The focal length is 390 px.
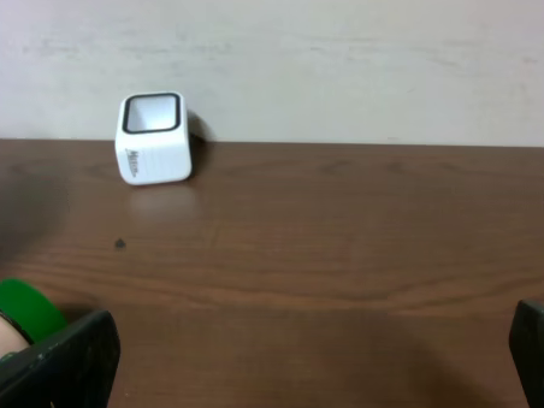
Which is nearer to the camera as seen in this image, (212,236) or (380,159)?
(212,236)

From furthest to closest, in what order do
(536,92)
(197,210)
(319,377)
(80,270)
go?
(536,92)
(197,210)
(80,270)
(319,377)

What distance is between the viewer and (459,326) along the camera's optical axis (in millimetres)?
291

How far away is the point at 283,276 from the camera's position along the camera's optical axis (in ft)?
1.161

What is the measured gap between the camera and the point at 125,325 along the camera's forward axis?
1.047 ft

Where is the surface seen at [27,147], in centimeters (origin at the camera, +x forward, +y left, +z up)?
(63.8, 37.8, 8.8)

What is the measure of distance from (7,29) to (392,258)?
1.997 ft

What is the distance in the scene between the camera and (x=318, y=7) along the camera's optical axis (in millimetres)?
494

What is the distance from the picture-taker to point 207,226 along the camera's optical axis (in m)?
0.426

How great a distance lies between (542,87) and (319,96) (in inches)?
12.02

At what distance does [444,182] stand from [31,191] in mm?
520

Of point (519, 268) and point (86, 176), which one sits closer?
point (519, 268)

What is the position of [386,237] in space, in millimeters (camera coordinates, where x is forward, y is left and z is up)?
(390, -118, -34)

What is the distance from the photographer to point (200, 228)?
0.425 m

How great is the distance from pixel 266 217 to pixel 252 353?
175mm

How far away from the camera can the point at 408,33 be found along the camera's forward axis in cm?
49.0

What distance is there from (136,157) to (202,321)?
0.247 metres

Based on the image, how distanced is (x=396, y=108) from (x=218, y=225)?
308 mm

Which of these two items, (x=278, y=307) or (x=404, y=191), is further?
(x=404, y=191)

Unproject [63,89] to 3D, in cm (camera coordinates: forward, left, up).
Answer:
(61.3, 31.2, 17.3)

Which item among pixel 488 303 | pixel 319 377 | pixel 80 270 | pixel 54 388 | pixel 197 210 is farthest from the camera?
pixel 197 210

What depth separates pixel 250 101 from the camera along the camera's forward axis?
0.574 meters

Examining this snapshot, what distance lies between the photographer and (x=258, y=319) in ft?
1.031
